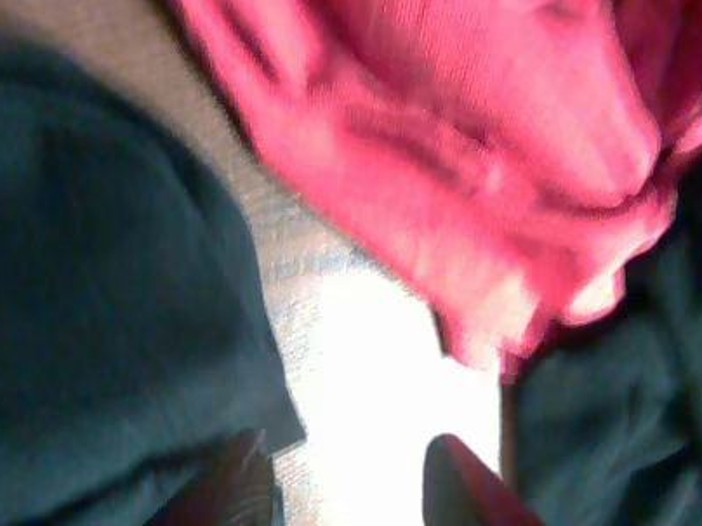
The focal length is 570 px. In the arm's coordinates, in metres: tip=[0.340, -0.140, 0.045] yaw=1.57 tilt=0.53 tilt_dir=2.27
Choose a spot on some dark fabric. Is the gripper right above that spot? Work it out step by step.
Dark fabric: at (35, 351)
Going straight down, the gripper lands at: (256, 368)
Error right in the picture ≈ -0.051 m
Error up in the picture ≈ 0.008 m
Picture right, in the arm's axes = (cos(yaw), sin(yaw)) = (cos(1.57), sin(1.57)) = (0.001, 1.000)
Picture up, in the arm's axes = (-sin(yaw), cos(yaw)) = (-1.000, 0.001)
Move = error right × picture right + error up × picture up = -0.051 × (0.001, 1.000) + 0.008 × (-1.000, 0.001) = (-0.008, -0.051) m
Target = tip + move = (0.340, -0.140) + (-0.008, -0.051) = (0.332, -0.191) m
Length of the move = √((-0.008)² + (-0.051)²) = 0.052 m
Lined up (within 0.02 m)? 0.052 ≥ 0.02, so no
